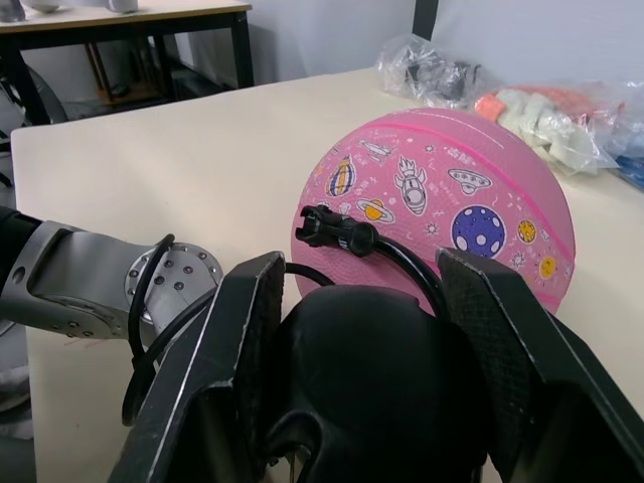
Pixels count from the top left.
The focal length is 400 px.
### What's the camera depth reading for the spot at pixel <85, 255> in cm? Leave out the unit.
23.3

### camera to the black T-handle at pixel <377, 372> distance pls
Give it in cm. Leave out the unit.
6.6

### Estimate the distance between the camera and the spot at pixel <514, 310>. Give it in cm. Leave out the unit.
6.4

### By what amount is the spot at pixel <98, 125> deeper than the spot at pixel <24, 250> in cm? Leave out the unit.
44.2

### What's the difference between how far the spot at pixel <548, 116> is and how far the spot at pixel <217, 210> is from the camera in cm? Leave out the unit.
9.3

